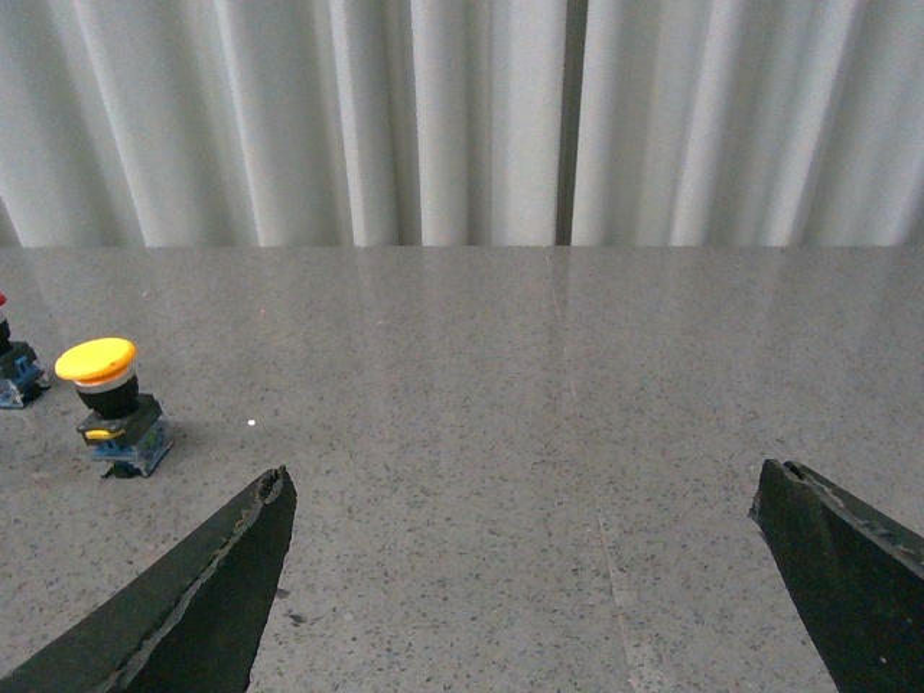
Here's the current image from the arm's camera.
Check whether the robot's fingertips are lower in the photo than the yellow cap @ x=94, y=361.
yes
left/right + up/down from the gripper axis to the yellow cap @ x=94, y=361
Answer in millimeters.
201 millimeters left, then 83 millimeters down
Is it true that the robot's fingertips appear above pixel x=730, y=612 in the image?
yes
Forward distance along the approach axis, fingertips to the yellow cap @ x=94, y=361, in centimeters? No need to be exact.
18 centimeters
